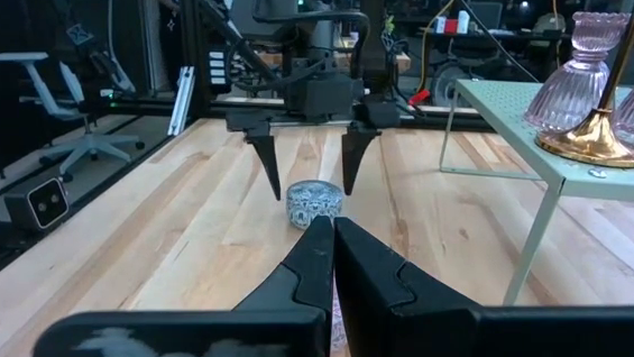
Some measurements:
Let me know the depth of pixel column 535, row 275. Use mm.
348 mm.
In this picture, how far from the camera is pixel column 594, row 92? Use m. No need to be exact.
0.29 m.
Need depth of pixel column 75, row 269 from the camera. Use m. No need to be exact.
0.33 m.
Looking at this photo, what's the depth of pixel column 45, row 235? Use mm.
369 mm.
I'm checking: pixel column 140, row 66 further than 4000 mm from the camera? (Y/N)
N.
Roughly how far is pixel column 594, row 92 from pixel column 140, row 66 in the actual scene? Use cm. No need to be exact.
329 cm.
